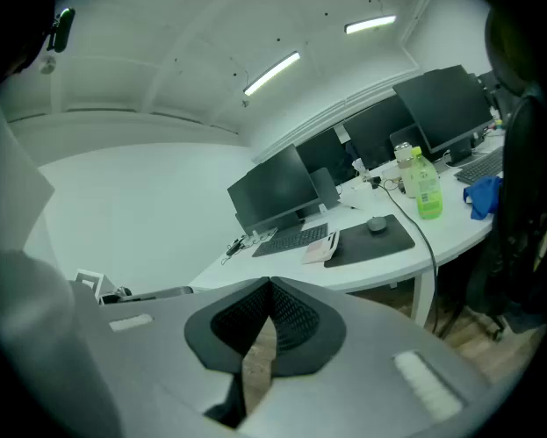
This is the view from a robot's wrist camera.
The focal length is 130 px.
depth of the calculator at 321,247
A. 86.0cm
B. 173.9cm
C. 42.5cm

C

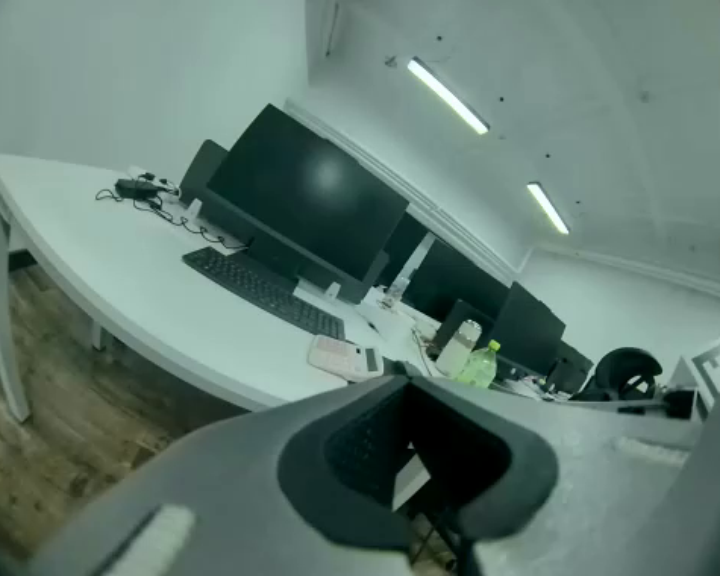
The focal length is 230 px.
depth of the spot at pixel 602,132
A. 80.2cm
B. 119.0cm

B

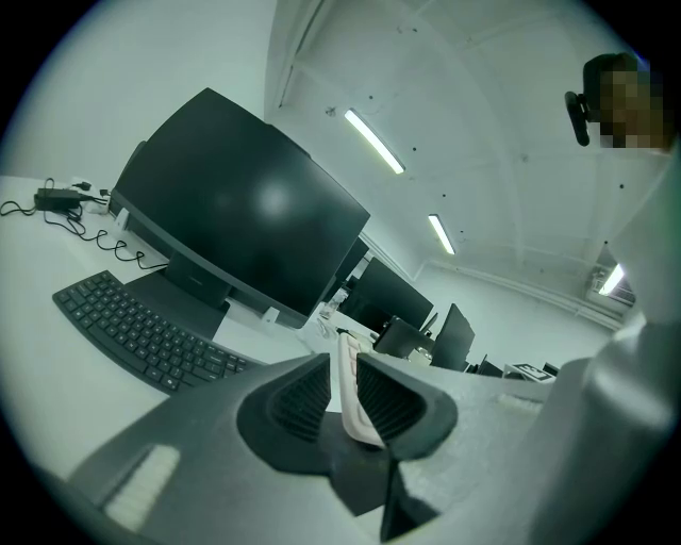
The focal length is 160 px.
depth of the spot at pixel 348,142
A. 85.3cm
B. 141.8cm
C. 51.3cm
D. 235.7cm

D

